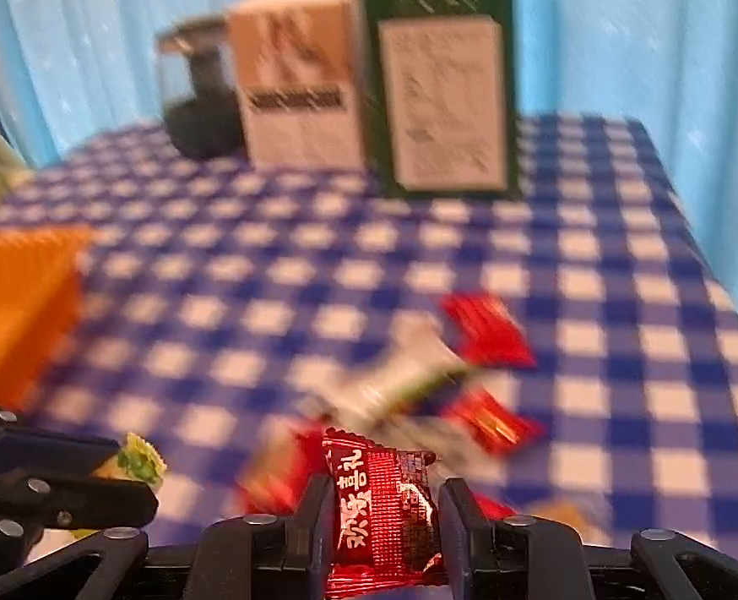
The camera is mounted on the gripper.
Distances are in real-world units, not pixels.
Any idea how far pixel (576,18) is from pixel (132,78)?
868 mm
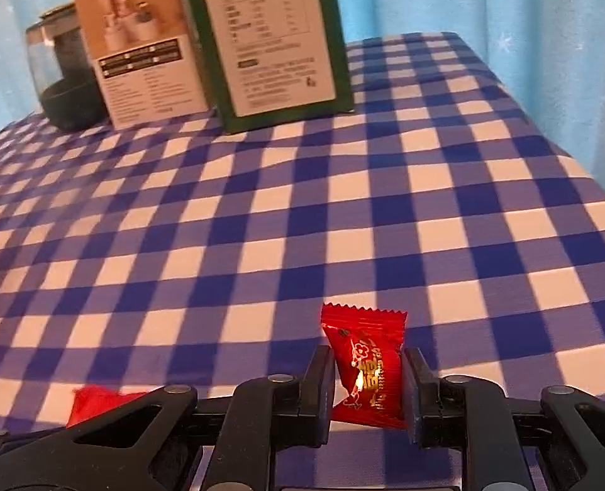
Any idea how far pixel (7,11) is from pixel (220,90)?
848 mm
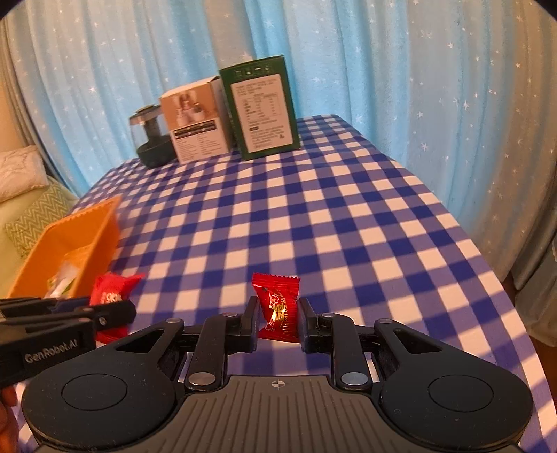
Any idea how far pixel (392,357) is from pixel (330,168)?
403 mm
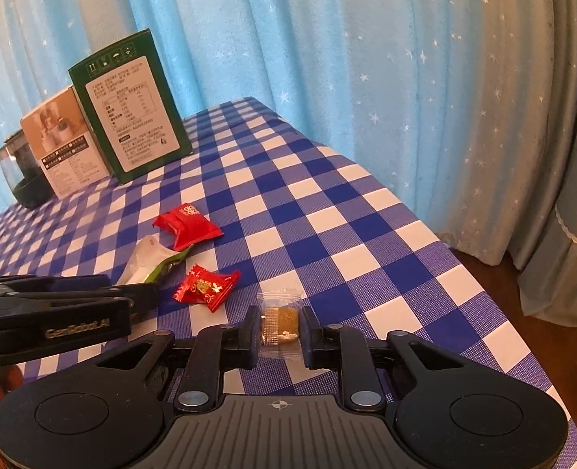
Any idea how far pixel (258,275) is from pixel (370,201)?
121 mm
